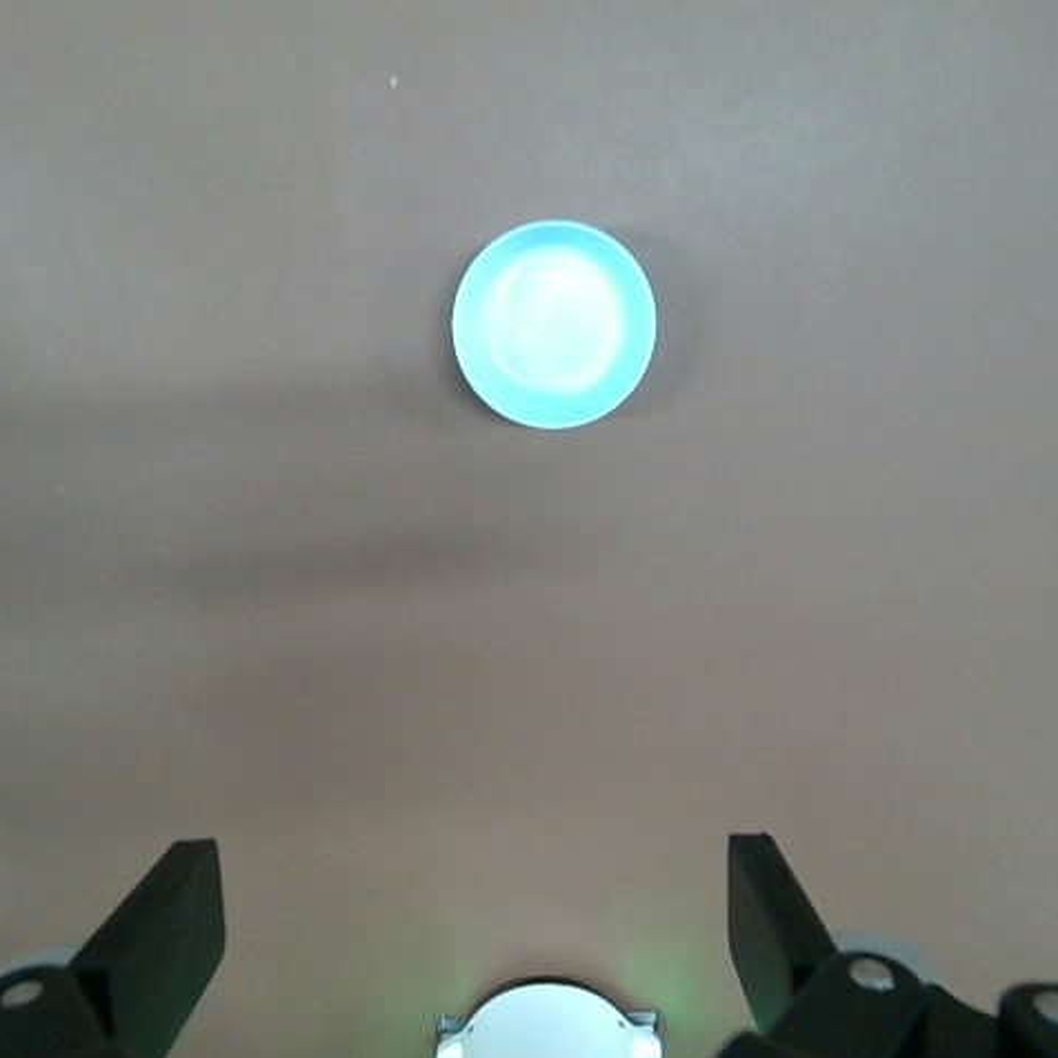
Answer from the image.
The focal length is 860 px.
Q1. need width of the blue bowl near (554, 310)
[A] 365 mm
[B] 213 mm
[C] 73 mm
[D] 125 mm
A1. [D]

Q2. camera to the blue bowl near (554, 310) distance pls
[A] 1148 mm
[B] 119 mm
[C] 538 mm
[D] 253 mm
A2. [C]

